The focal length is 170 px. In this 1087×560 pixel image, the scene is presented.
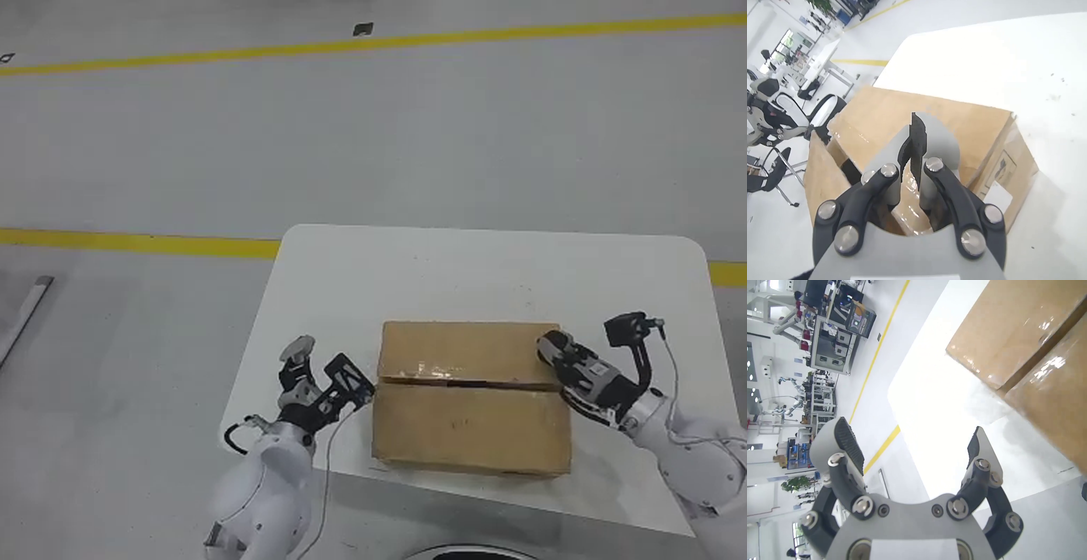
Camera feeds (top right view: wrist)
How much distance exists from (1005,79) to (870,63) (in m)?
2.65

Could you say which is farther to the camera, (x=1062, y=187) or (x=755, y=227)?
(x=755, y=227)

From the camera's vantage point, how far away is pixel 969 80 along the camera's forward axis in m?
0.38

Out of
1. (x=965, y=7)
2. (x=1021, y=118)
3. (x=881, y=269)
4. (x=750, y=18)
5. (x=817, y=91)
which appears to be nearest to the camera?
(x=881, y=269)

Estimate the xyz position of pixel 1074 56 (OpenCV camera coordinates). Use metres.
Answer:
(0.262, -0.137, 0.253)

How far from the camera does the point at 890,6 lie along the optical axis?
3.15m

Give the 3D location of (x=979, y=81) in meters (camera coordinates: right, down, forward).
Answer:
(0.136, -0.127, 0.360)

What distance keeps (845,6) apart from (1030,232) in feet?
23.09

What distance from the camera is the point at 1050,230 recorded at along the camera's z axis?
0.675 ft

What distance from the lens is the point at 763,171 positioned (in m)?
1.88

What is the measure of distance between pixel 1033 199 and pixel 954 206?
0.720ft

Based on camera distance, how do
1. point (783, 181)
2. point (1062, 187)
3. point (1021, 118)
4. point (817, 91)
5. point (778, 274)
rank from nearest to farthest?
point (1062, 187) < point (1021, 118) < point (778, 274) < point (783, 181) < point (817, 91)

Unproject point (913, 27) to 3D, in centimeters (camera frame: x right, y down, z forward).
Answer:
(-6.1, -149.3, 209.3)

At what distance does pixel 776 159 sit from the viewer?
1.88m

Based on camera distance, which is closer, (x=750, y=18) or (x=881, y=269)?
(x=881, y=269)

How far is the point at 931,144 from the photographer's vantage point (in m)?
0.10

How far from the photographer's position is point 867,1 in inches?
163.69

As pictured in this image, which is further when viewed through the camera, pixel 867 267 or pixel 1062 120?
pixel 1062 120

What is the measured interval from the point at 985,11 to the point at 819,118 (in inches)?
82.25

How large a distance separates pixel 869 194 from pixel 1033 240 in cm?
24.1

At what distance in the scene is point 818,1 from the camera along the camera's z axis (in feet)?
16.42

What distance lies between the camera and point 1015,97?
0.30 meters

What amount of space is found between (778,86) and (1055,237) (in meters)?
0.55
